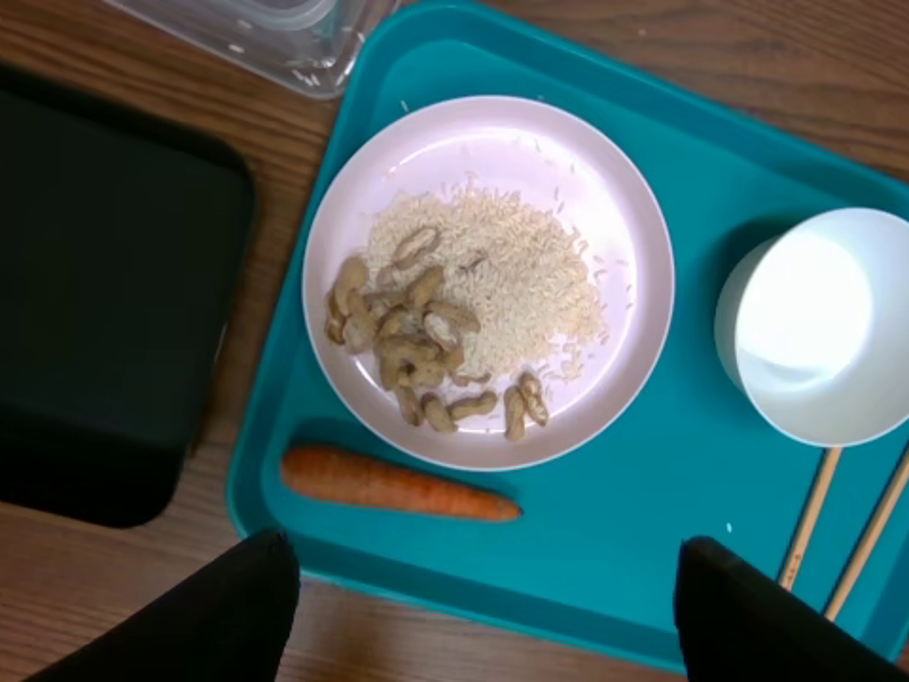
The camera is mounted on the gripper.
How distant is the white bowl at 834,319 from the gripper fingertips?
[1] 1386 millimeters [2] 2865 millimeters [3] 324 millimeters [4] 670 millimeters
3
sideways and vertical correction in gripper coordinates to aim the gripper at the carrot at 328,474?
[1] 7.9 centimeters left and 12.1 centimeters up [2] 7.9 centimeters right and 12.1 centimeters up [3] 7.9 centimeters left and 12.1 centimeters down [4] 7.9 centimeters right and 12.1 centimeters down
3
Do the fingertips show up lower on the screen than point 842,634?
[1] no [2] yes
1
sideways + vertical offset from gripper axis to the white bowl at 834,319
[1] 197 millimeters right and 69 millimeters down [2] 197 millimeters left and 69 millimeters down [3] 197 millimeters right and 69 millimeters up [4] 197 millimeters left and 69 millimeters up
1
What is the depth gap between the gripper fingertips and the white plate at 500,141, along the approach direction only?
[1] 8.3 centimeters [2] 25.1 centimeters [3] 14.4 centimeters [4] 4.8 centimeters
2
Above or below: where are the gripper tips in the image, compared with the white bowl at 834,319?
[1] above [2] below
2
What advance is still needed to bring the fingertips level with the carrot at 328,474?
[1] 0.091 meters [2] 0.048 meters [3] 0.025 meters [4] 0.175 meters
4
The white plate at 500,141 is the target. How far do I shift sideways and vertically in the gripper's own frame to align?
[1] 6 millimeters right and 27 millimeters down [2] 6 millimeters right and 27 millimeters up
2
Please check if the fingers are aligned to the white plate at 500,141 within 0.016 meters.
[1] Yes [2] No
2
